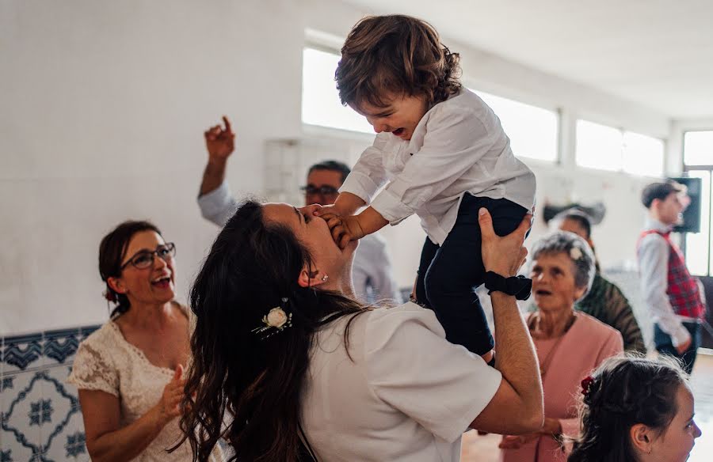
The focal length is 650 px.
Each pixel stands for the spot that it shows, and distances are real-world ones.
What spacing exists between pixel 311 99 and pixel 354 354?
3.47m

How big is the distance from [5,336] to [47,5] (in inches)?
57.2

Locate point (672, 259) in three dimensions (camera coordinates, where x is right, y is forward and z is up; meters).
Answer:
(2.20, 4.56, -0.20)

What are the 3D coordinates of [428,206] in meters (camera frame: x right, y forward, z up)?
(0.17, 1.51, 0.06)

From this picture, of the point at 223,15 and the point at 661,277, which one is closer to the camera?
the point at 223,15

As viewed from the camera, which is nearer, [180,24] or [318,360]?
[318,360]

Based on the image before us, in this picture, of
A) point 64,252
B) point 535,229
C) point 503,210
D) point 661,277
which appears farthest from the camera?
point 535,229

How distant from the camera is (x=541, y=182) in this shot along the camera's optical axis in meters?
6.75

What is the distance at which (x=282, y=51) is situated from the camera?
4.00m

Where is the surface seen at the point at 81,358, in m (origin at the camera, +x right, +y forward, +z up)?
(-0.83, 1.98, -0.39)

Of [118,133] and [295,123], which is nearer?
[118,133]

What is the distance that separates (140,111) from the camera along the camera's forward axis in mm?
3246

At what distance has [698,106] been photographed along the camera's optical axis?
867cm

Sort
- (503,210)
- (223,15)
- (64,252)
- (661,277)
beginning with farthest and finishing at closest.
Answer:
(661,277), (223,15), (64,252), (503,210)

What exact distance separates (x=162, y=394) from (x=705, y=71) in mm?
6664

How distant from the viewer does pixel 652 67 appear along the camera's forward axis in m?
6.55

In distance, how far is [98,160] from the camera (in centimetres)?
307

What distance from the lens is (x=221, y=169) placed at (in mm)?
3092

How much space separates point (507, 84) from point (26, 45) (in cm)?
450

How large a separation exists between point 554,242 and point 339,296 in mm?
1533

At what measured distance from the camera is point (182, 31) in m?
3.43

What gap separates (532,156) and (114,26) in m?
4.84

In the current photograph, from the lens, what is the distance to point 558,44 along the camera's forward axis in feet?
18.7
